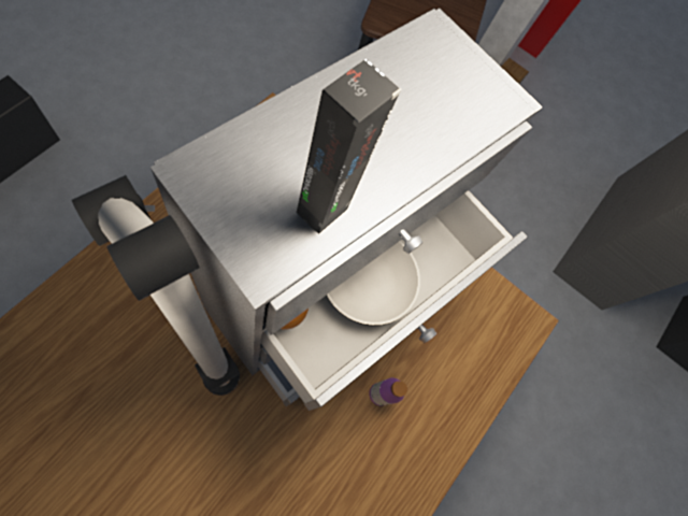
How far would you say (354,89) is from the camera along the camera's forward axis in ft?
1.051

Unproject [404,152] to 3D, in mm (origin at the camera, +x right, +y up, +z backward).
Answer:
(70, 124, -547)

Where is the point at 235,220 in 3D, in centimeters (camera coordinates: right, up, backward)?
(-11.5, 3.9, -47.6)

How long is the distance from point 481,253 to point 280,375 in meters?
0.498

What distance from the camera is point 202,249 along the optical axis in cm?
51.3

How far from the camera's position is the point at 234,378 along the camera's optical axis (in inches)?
37.96

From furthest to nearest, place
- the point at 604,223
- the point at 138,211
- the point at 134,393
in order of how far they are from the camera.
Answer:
the point at 604,223, the point at 134,393, the point at 138,211

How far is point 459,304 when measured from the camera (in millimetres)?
1165

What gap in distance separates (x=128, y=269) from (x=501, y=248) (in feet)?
1.765

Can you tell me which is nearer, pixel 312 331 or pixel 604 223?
pixel 312 331

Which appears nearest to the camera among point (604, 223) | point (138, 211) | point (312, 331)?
point (138, 211)

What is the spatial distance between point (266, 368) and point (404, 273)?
0.340 meters

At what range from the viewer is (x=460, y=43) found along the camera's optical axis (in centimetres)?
62.6

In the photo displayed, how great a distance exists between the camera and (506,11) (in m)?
1.894

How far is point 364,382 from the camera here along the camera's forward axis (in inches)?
41.41

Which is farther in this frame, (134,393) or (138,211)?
(134,393)

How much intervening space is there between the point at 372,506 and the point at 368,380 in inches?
10.12

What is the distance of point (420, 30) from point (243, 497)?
901mm

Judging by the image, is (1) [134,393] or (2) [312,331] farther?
(1) [134,393]

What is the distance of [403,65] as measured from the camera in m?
0.595

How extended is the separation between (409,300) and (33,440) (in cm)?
80.3

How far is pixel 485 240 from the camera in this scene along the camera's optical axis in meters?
0.802

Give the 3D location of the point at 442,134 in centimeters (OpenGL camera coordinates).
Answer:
(11.7, 14.8, -56.6)
